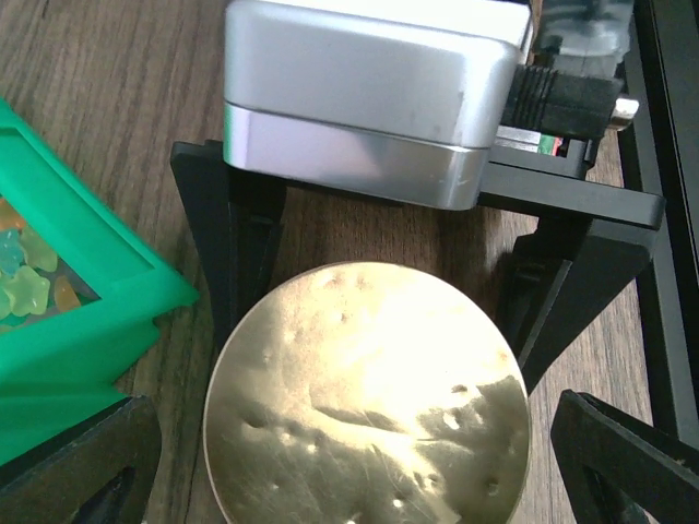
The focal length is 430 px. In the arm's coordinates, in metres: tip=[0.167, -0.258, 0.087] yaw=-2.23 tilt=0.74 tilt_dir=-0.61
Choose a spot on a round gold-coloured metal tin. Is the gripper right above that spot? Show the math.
Round gold-coloured metal tin: at (367, 397)
Spot straight below the gripper: (359, 419)
Error right in the image ~ 0.001 m
Error up in the image ~ 0.005 m
Image right, in the arm's axes = (cos(yaw), sin(yaw)) = (cos(-2.23), sin(-2.23)) = (-0.612, -0.790)
Image up, in the arm's axes = (-sin(yaw), cos(yaw)) = (0.790, -0.612)
Move = error right * image right + error up * image up = 0.001 * (-0.612, -0.790) + 0.005 * (0.790, -0.612) = (0.003, -0.004) m
New position = tip + move = (0.167, -0.258) + (0.003, -0.004) = (0.170, -0.262) m
Length of the move = sqrt(0.003**2 + (-0.004)**2) = 0.005 m
Lined up (within 0.02 m)? 0.005 < 0.02, so yes
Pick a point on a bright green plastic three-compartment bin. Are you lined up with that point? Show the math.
Bright green plastic three-compartment bin: at (63, 373)
Spot straight below the gripper: (359, 419)
Error right in the image ~ -0.097 m
Error up in the image ~ 0.012 m
Image right, in the arm's axes = (cos(yaw), sin(yaw)) = (cos(-2.23), sin(-2.23)) = (-0.612, -0.790)
Image up, in the arm's axes = (-sin(yaw), cos(yaw)) = (0.790, -0.612)
Move = error right * image right + error up * image up = -0.097 * (-0.612, -0.790) + 0.012 * (0.790, -0.612) = (0.069, 0.069) m
New position = tip + move = (0.167, -0.258) + (0.069, 0.069) = (0.236, -0.189) m
Length of the move = sqrt(0.069**2 + 0.069**2) = 0.098 m
Lined up (within 0.02 m)? 0.098 >= 0.02, so no
